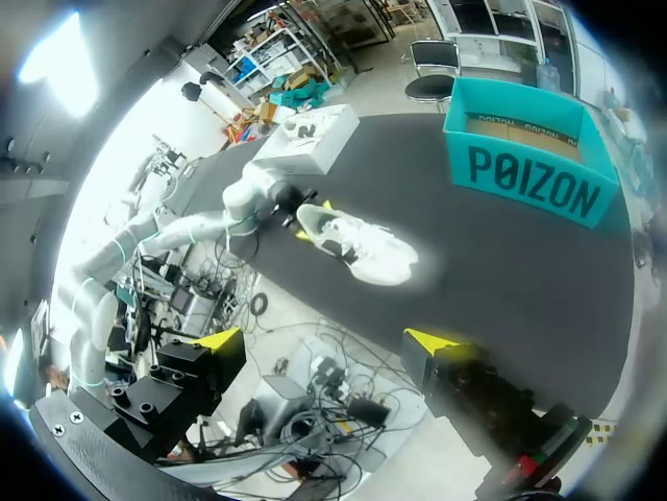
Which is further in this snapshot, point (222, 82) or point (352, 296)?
point (222, 82)

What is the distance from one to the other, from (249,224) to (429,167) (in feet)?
1.91

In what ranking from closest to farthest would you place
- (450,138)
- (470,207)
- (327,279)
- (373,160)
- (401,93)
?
(450,138) < (470,207) < (327,279) < (373,160) < (401,93)

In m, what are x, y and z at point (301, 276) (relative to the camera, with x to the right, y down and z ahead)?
(-0.065, 0.061, 0.575)

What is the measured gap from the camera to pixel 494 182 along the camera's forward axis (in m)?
0.34

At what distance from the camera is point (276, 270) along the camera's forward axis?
0.63 m

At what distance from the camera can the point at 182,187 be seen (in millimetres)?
2073

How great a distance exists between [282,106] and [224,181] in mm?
2692

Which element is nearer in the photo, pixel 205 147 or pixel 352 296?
pixel 352 296

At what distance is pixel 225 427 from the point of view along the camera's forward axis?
137.0cm

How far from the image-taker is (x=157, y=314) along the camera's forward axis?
3.10m

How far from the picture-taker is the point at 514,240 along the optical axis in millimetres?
322

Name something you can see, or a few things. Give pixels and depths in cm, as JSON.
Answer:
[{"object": "shoe", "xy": [360, 244], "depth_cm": 40.8}]

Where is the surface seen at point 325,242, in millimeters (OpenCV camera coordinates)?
(-1, -21, 453)

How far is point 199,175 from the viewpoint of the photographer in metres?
1.76

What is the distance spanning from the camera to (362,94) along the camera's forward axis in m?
2.42

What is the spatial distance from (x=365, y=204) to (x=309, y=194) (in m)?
0.16

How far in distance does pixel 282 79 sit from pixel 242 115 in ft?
5.91
